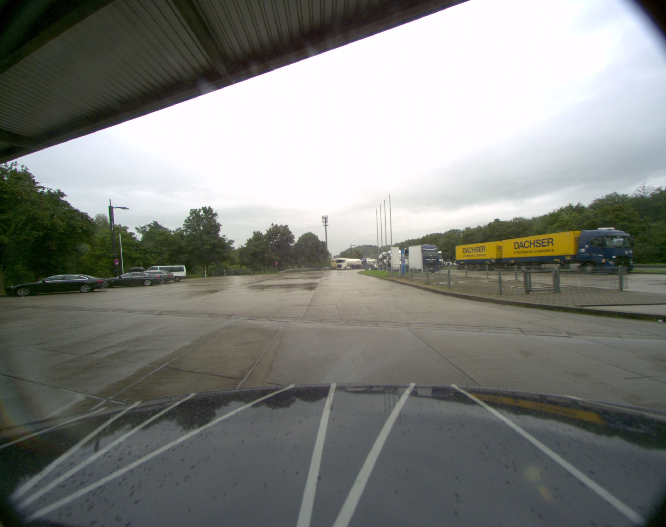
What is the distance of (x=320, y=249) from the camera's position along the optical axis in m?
64.1

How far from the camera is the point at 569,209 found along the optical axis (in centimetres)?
3922

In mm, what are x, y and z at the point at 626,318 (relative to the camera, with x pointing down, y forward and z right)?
(1256, 5607, 7001)

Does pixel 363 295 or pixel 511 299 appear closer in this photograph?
pixel 511 299

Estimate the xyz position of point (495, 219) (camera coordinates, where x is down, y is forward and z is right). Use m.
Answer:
(-10.85, 54.98, 37.98)

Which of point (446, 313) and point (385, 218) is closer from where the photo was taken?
point (446, 313)

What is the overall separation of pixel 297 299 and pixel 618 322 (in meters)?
10.2

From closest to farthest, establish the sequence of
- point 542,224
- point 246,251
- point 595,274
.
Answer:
point 595,274 < point 542,224 < point 246,251

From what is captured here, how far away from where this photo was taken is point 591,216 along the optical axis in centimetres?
3486

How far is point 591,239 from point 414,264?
14823 mm

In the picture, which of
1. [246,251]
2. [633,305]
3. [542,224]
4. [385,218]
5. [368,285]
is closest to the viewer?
[633,305]

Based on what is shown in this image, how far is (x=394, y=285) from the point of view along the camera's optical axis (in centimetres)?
1652

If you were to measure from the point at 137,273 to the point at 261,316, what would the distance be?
21.9 m

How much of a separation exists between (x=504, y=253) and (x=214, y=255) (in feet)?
148

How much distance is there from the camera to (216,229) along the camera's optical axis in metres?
44.0

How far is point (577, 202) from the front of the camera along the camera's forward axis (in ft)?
128

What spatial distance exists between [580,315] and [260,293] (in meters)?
13.5

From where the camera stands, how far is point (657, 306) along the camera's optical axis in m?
6.63

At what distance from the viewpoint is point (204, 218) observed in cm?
4372

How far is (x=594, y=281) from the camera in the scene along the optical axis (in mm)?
8708

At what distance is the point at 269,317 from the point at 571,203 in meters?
55.6

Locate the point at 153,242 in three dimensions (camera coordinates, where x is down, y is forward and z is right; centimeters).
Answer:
(-378, 3791, -2936)

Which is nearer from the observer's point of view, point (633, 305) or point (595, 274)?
point (633, 305)
